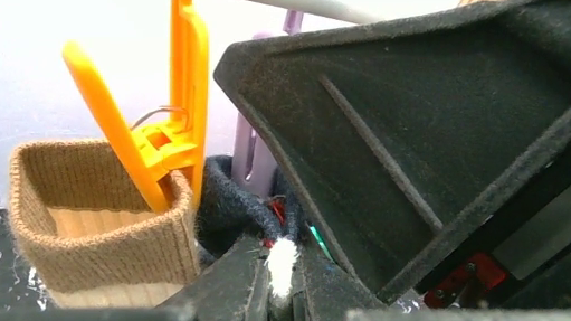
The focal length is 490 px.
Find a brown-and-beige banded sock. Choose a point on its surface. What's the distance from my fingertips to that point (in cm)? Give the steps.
Where the fingertips would meet: pixel (280, 226), depth ~ 14.9 cm
Brown-and-beige banded sock: pixel (111, 254), depth ~ 13.5 cm
Forward = object depth - fingertip depth = 13.5 - 14.9 = -1.4 cm
Right of the fingertips ~ -4.7 cm
Down from the fingertips ~ 0.6 cm
Straight-line distance = sqrt(forward**2 + right**2 + down**2) = sqrt((-1.4)**2 + (-4.7)**2 + 0.6**2) = 4.9 cm
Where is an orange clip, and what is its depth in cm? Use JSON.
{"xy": [167, 141], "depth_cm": 13.0}
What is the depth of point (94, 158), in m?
0.132
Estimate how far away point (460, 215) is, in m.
0.091
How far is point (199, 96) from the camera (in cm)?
12.4
